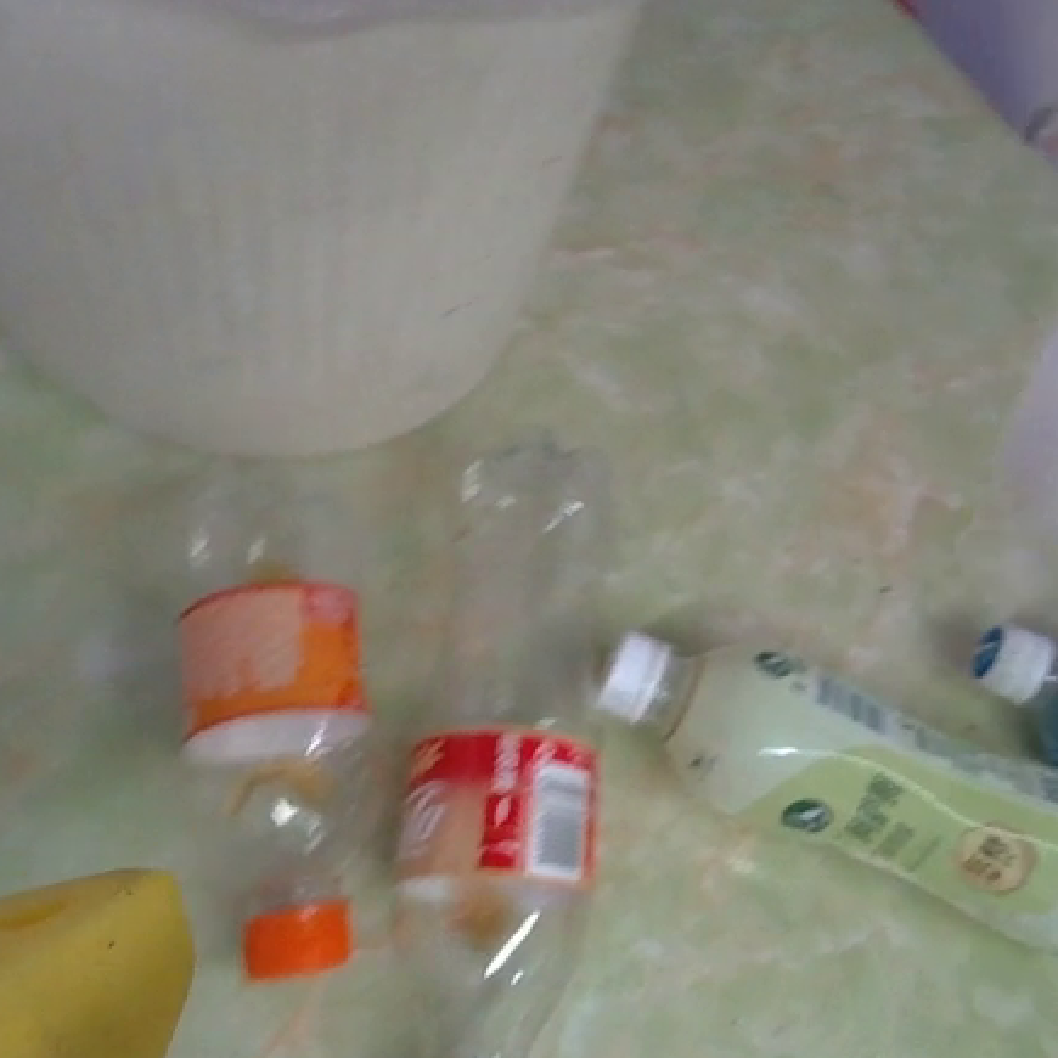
**Question:** The white cap at 1015,660 is the destination. Which way should the red cap at 305,940 be pushed: left or right?
**Answer:** right

**Question:** To get the white cap at 1015,660 over to the red cap at 305,940, would it have to move closer to the camera or farther from the camera?
**Answer:** closer

**Question:** In the robot's view, is the red cap at 305,940 wider than 30 mm? (Y/N)
**Answer:** N.

**Question:** When the red cap at 305,940 is moved to the white cap at 1015,660, is the motion up or down in the image?
**Answer:** up

